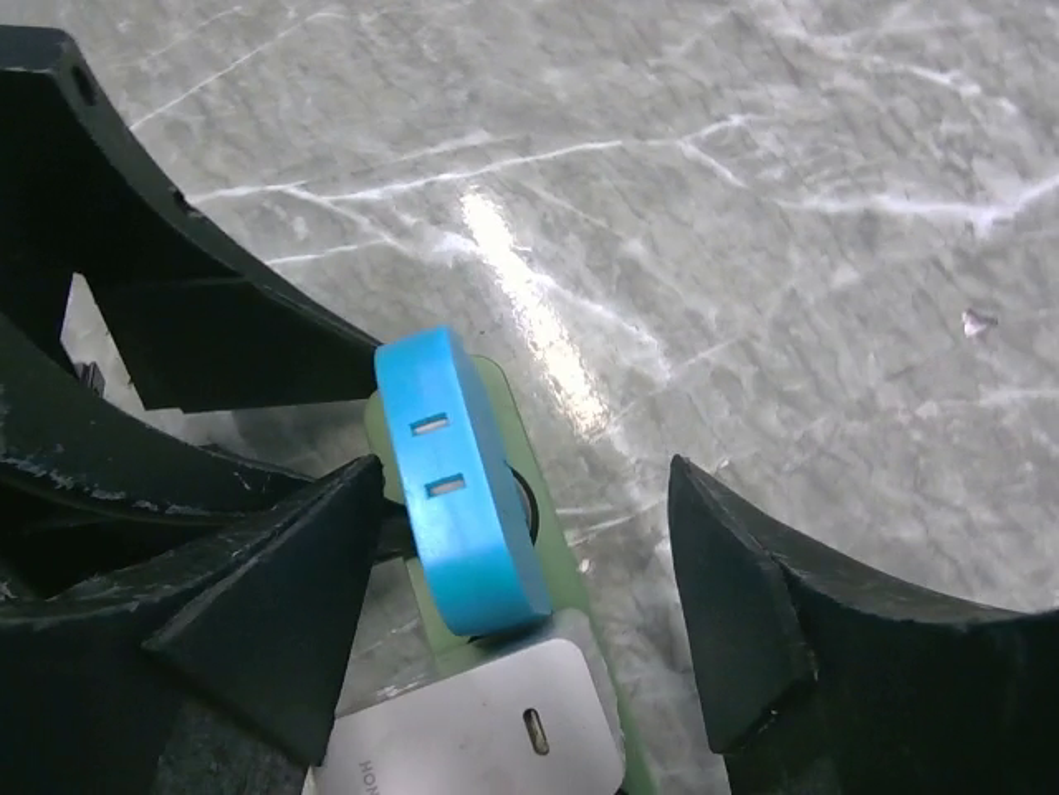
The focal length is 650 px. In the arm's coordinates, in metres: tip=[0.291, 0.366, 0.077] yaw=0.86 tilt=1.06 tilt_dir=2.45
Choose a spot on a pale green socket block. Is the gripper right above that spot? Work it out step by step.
Pale green socket block: at (565, 580)
Going straight down, the gripper lands at: (518, 474)
Offset right in the image ≈ 0.010 m
Offset up in the image ≈ -0.028 m
Image right, in the arm's axes = (cos(yaw), sin(yaw)) = (cos(0.86), sin(0.86)) = (0.652, 0.758)
Image up, in the arm's axes = (-sin(yaw), cos(yaw)) = (-0.758, 0.652)
Move = offset right * image right + offset up * image up = 0.010 * (0.652, 0.758) + (-0.028) * (-0.758, 0.652) = (0.028, -0.011) m
New position = tip + move = (0.291, 0.366) + (0.028, -0.011) = (0.319, 0.355) m
Distance to move = sqrt(0.028^2 + (-0.011)^2) = 0.030 m
Lined up (within 0.02 m)? 0.030 >= 0.02, so no
